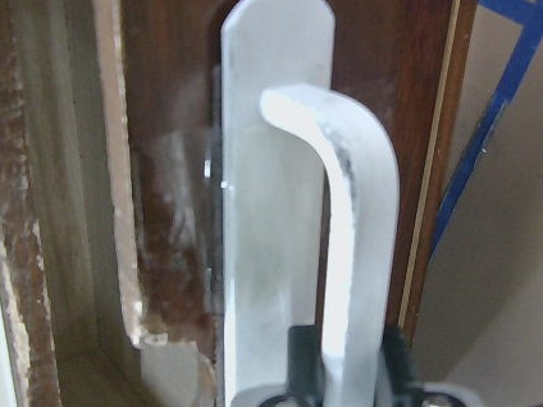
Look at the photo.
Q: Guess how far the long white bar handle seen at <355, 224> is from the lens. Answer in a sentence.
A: The camera depth at the long white bar handle seen at <355, 224> is 4.7 inches.
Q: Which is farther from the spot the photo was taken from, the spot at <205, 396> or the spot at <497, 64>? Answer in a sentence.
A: Of the spot at <205, 396> and the spot at <497, 64>, the one sitting further away is the spot at <497, 64>.
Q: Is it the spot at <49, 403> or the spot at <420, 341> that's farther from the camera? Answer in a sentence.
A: Of the pair the spot at <49, 403> and the spot at <420, 341>, the one farther out is the spot at <420, 341>.
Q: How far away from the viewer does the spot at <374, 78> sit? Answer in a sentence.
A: The z-distance from the camera to the spot at <374, 78> is 6.7 inches.
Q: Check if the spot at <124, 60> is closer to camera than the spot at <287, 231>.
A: Yes
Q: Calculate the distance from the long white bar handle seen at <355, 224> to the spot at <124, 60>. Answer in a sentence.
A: Going straight from the long white bar handle seen at <355, 224> to the spot at <124, 60> covers 2.2 inches.
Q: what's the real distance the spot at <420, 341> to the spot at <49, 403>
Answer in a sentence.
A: The straight-line distance between the spot at <420, 341> and the spot at <49, 403> is 8.2 inches.
